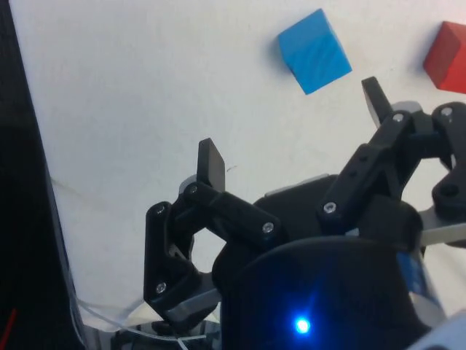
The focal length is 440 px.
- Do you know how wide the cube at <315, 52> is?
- 5.0 cm
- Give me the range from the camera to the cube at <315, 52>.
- 40.8 cm
